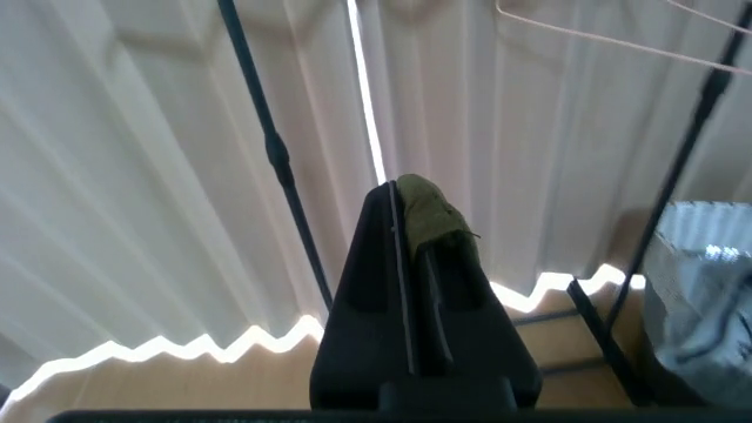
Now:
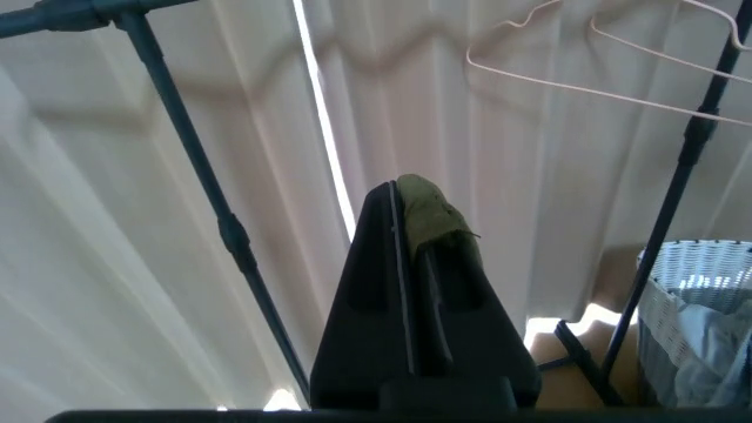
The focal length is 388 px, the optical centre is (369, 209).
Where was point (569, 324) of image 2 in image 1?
[580, 282]
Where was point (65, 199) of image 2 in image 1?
[138, 118]
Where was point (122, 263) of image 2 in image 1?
[180, 181]
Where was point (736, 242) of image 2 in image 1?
[749, 206]
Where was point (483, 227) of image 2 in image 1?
[502, 176]
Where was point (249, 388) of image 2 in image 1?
[279, 311]
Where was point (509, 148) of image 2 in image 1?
[532, 99]
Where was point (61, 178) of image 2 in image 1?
[137, 99]
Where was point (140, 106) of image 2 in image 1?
[202, 37]
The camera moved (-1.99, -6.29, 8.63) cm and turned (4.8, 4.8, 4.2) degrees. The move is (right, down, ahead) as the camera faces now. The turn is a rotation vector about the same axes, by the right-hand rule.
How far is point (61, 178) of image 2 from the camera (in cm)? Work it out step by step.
Match in image 1: (137, 99)
Lens distortion: small
With the camera's turn undone = (137, 99) rotated by (-4.8, -4.8, -4.2) degrees = (89, 147)
Parallax in y = 147 - 178 = -31 px
Pixels from centre = 147 - 209 = -62 px
Depth = (focal length × move down - pixels from centre × move ahead) / parallax = (388 × (-6.29) - (-62) × 8.63) / (-31) = (-2440.52 - (-535.06)) / (-31) = -1905.46 / (-31) = 61.5 cm
